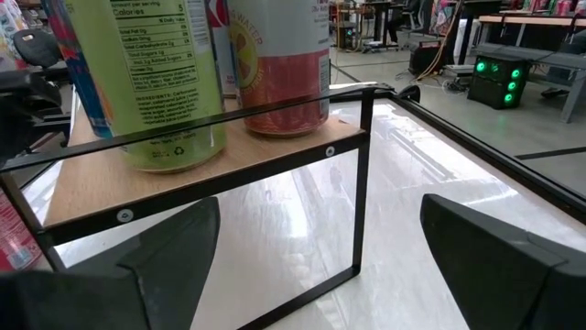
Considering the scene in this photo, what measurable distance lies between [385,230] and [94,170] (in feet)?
0.934

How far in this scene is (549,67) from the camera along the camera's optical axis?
312.0cm

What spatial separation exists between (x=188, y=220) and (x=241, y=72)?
0.447 feet

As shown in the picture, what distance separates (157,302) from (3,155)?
1.063 feet

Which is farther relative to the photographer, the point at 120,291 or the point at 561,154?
the point at 561,154

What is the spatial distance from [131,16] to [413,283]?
0.959 ft

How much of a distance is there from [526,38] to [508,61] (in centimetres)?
52.1

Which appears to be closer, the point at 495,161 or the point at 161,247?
the point at 161,247

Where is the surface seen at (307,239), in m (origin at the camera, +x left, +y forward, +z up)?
(-0.017, 0.330, -0.085)

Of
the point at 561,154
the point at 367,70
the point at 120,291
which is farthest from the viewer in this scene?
the point at 367,70

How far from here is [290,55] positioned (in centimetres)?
18.0

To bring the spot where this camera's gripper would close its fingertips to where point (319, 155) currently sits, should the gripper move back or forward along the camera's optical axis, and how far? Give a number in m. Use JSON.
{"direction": "forward", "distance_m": 0.093}

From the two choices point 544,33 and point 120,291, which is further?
point 544,33

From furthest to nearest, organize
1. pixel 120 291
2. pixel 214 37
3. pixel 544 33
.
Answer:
pixel 544 33
pixel 214 37
pixel 120 291

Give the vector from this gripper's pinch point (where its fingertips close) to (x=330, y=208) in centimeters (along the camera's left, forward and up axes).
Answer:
(-3.9, 26.8, -3.9)

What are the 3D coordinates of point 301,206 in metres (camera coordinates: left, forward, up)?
(-0.013, 0.384, -0.056)

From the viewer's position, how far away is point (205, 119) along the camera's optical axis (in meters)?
0.163

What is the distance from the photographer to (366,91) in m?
0.206

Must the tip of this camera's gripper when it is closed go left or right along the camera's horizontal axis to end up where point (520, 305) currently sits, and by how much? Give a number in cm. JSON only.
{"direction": "right", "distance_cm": 4.2}

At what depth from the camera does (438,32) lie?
4530 mm

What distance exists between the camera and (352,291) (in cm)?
26.8

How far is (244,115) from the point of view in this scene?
171 mm

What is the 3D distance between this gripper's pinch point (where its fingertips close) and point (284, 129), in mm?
105

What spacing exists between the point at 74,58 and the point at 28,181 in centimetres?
41.4

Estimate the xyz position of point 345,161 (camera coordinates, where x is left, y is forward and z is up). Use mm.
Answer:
(-87, 479, 3)

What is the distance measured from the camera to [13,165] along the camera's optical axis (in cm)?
12.3

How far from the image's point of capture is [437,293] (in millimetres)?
261
